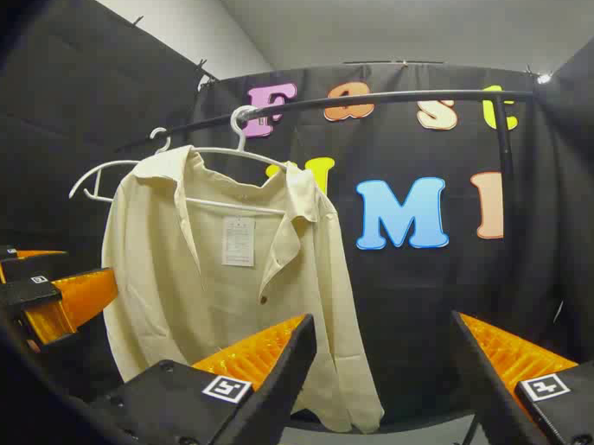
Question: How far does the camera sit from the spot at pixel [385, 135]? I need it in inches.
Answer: It's about 41.1 inches away.

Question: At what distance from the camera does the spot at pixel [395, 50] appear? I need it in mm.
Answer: 2119 millimeters or so.

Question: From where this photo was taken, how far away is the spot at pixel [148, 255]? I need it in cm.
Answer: About 37.2 centimeters from the camera.

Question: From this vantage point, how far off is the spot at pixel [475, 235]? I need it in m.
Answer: The camera is 0.861 meters from the spot at pixel [475, 235].

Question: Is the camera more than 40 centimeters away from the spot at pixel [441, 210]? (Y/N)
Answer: Y

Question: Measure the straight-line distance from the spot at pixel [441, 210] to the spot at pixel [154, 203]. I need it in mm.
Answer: Around 921 millimeters.

